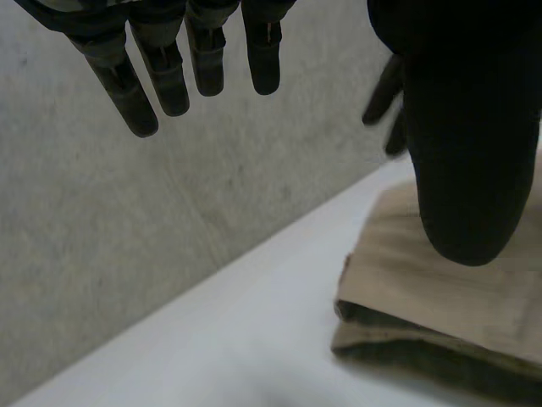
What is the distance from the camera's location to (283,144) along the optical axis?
0.77 m

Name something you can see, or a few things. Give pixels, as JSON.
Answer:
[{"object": "shorts", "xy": [440, 297]}]

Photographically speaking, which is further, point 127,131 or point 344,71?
point 344,71

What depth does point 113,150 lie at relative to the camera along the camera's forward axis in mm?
608

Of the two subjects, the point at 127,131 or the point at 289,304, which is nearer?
the point at 289,304

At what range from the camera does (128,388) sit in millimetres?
434

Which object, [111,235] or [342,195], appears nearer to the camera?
[111,235]

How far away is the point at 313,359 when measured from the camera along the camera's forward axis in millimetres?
348

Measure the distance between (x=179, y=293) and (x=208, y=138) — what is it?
1.050ft

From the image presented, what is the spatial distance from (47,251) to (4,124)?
0.22m

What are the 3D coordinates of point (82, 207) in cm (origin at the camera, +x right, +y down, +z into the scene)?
(-33.4, 0.2, 58.4)

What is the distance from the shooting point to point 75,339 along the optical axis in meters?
0.57

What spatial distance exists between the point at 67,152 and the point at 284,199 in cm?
43.9

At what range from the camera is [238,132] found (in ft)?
2.37

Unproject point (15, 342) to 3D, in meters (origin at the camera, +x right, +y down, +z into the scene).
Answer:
(-0.416, 0.222, 0.535)

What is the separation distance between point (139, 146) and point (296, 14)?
0.50 metres

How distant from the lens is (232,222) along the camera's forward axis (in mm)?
712

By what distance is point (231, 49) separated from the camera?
719 mm
